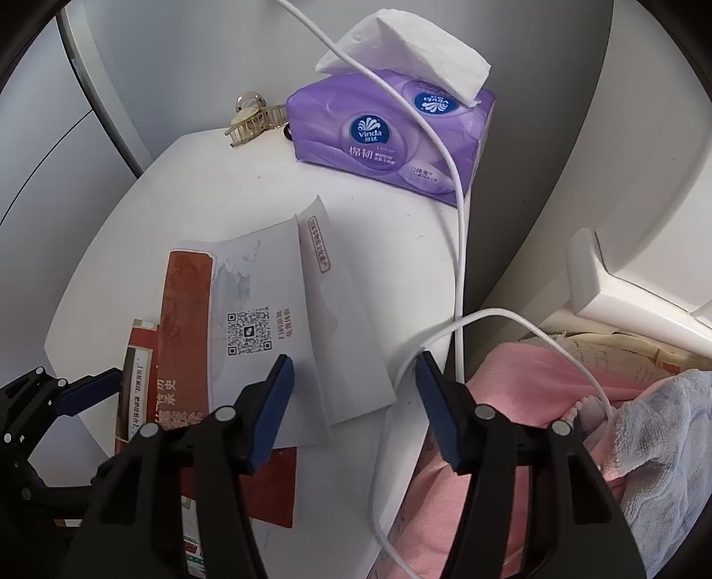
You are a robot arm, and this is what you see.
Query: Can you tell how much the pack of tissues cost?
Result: No, I can't tell what the tissues cost from a photo.
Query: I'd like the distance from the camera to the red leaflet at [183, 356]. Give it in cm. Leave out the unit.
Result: 13.7
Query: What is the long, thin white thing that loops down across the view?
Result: A white cable or cord
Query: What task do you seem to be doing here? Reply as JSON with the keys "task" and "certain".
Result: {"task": "possibly reaching for or tidying the items on the white surface", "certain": false}
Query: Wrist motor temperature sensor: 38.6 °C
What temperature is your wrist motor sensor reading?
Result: My wrist motor temperature sensor reads 38.6 °C.
